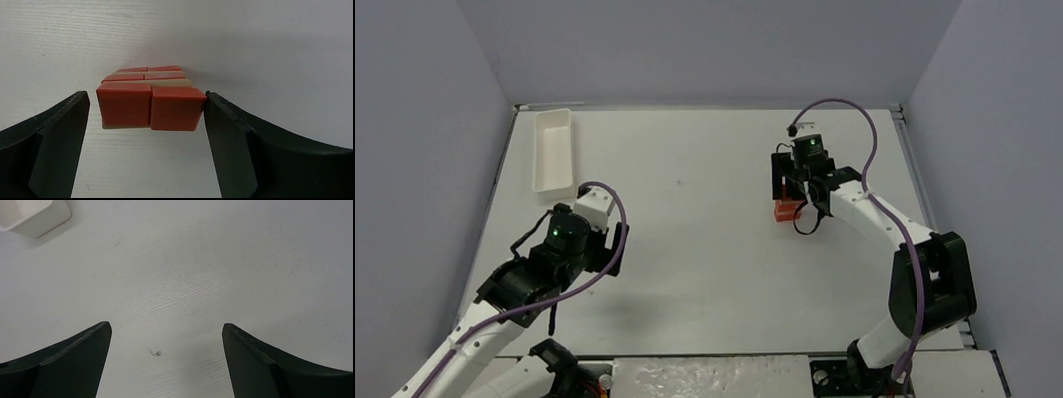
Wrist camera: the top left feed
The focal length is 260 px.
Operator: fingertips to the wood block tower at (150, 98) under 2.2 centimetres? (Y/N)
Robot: Y
